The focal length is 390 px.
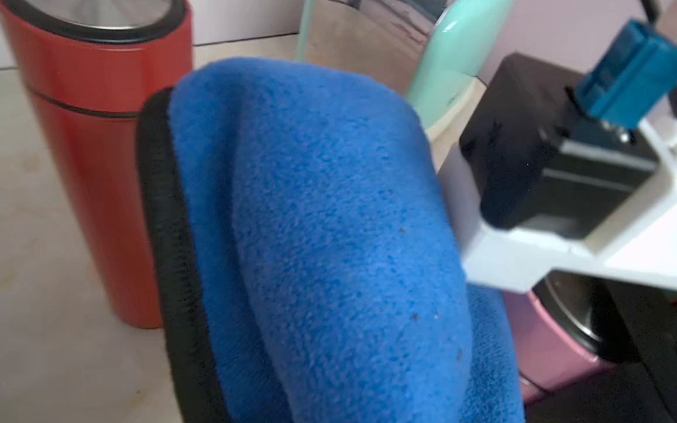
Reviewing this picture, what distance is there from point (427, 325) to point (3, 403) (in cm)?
30.9

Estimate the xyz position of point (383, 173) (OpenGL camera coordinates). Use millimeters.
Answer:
(10, 7, -83)

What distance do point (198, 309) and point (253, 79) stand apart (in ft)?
0.171

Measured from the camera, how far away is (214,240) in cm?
9.7

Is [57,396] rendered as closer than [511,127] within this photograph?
No

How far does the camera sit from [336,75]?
0.334 feet

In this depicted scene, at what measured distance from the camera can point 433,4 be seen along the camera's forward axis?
37.7 cm

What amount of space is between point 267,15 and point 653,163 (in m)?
0.606

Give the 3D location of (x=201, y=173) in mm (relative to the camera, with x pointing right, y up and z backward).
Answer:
(-32, 8, -100)

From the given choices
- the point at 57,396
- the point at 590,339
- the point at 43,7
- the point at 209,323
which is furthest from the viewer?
the point at 57,396

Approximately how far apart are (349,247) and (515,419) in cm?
6.7

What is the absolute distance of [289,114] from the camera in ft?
0.300

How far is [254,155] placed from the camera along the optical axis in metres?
0.089

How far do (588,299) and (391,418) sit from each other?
0.324ft

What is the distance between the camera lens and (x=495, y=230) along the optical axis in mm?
79

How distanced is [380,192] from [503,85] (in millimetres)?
35

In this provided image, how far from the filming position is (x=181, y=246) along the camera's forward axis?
0.317ft

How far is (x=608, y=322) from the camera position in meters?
0.121

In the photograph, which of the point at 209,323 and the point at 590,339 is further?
the point at 590,339

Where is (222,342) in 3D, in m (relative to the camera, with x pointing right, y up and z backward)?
(-0.026, -0.028, -0.092)

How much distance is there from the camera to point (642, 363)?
0.355ft

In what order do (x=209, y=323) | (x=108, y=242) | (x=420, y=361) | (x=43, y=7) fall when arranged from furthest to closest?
(x=108, y=242)
(x=43, y=7)
(x=209, y=323)
(x=420, y=361)

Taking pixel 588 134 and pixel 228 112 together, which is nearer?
pixel 588 134
